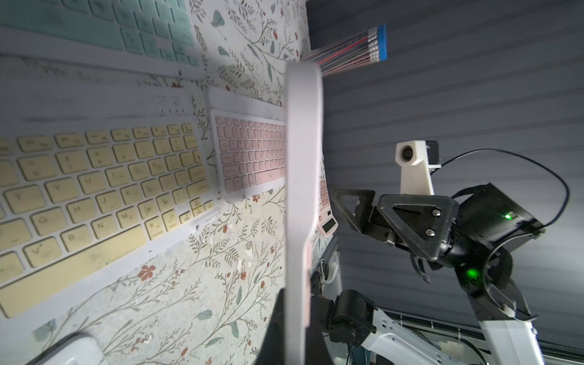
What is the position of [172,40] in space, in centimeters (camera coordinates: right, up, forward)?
(-13.0, 14.5, 22.3)

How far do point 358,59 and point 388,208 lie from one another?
41.4 cm

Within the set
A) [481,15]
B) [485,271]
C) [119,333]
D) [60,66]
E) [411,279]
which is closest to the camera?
[60,66]

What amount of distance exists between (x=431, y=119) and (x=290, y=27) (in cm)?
42.1

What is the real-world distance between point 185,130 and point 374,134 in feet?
1.757

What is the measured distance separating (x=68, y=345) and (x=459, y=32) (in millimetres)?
787

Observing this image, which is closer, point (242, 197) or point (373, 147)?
point (242, 197)

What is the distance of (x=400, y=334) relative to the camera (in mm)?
389

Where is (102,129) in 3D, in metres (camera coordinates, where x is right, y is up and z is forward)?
(-0.157, 0.041, 0.170)

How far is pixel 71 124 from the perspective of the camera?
0.154 m

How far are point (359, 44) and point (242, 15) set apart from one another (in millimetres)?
272

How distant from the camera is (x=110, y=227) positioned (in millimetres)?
170

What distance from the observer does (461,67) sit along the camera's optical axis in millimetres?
494

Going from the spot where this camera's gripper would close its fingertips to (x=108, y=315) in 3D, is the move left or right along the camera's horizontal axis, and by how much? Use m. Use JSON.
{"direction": "left", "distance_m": 0.152}

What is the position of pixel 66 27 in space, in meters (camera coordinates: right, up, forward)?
(-0.166, 0.107, 0.150)

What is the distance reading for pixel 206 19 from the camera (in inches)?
10.64

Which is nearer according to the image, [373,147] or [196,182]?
[196,182]

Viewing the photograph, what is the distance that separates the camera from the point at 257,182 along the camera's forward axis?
1.141 feet

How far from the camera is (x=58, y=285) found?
144 mm

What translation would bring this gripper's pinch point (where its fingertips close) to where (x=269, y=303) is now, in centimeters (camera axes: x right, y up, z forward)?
(-4.0, -15.3, 27.1)

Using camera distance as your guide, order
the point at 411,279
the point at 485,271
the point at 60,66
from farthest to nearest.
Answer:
the point at 411,279
the point at 485,271
the point at 60,66

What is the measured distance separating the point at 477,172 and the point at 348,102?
1.246 ft

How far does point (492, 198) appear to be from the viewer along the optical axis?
0.245 m

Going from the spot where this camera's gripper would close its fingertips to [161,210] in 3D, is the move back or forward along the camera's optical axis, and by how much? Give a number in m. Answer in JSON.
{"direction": "forward", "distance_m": 0.112}

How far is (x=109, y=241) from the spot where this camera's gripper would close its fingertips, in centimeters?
16.8

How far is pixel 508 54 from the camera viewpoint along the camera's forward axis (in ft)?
1.488

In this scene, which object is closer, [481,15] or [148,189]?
[148,189]
